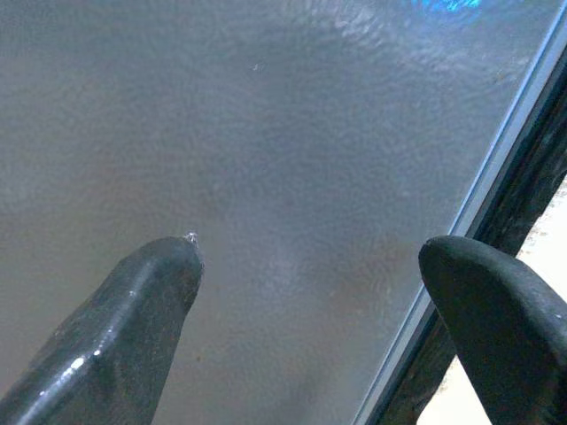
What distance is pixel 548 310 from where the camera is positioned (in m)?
0.06

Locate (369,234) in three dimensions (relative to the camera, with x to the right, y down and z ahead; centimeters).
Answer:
(3.3, 0.8, 14.8)

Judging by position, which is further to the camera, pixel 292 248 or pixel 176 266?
pixel 292 248

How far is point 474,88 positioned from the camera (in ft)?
0.41

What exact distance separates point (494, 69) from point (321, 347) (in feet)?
0.46

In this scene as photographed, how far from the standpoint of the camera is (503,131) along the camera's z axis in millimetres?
132

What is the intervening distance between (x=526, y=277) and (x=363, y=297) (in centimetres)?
9.7

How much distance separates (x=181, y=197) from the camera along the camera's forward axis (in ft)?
0.50

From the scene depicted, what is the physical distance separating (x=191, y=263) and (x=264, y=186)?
0.204ft

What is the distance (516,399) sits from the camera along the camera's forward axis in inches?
2.50

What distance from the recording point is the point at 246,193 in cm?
14.8

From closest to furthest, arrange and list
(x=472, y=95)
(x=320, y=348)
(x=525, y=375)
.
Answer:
(x=525, y=375)
(x=472, y=95)
(x=320, y=348)

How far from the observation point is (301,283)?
0.16m

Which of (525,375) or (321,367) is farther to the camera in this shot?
(321,367)

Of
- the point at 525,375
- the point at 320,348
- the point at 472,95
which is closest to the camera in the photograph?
the point at 525,375

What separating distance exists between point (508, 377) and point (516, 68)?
0.11 meters

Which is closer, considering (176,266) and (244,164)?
(176,266)

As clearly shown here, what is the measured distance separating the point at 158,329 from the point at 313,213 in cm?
8.7

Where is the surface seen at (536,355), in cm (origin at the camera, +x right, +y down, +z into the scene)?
(4.2, 2.4, 6.1)

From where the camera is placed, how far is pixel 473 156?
136 millimetres

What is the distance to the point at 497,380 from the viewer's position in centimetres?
6.8

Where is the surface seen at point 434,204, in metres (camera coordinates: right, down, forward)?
(0.058, -0.004, 0.142)

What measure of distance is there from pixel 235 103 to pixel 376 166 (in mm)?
59
